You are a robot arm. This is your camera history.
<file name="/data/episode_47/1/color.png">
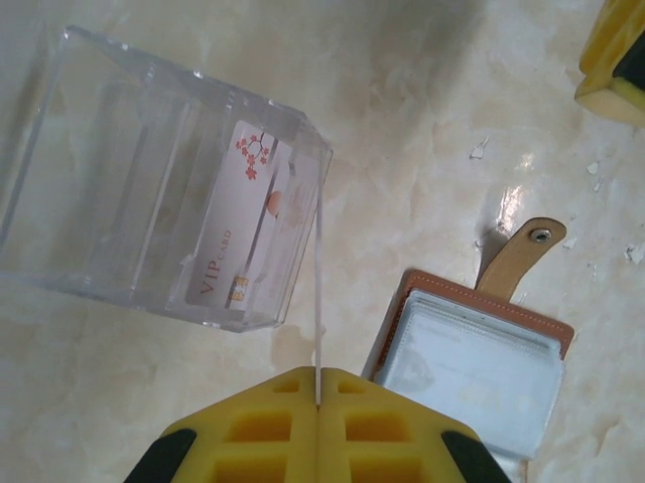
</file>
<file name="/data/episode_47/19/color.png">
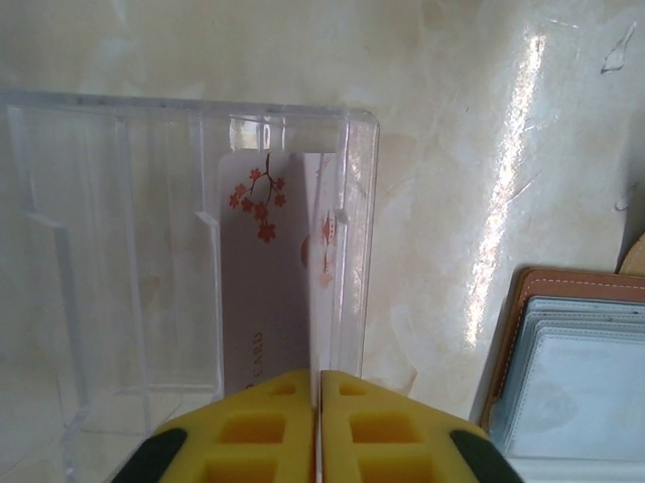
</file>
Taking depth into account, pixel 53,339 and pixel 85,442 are 0.048 meters apart.
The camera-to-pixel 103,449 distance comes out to 0.162 meters.
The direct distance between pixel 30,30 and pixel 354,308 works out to 0.140 meters.
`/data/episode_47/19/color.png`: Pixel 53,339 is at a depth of 0.148 meters.
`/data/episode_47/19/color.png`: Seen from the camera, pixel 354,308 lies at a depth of 0.152 meters.
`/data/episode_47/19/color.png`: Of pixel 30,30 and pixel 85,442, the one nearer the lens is pixel 30,30.
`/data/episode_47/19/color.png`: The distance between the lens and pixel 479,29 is 0.130 meters.
